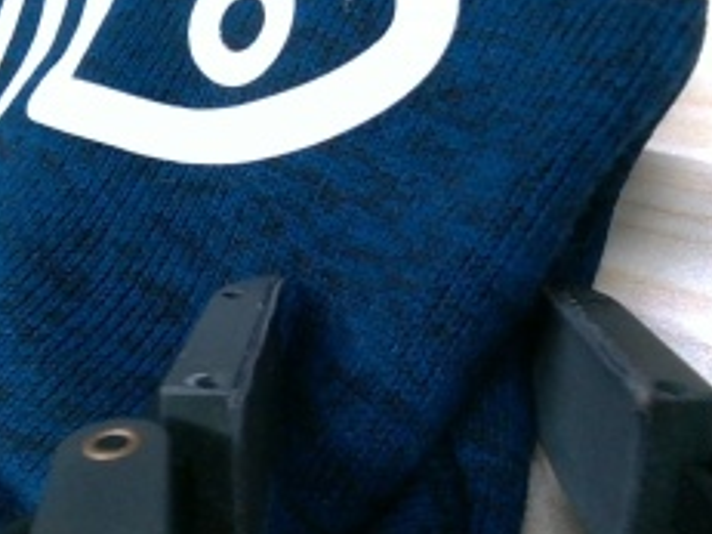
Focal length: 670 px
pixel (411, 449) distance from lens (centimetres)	8.2
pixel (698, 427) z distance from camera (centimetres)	6.7
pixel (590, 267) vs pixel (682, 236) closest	pixel (590, 267)
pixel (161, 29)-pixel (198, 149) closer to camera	pixel (198, 149)
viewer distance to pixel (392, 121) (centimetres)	10.2
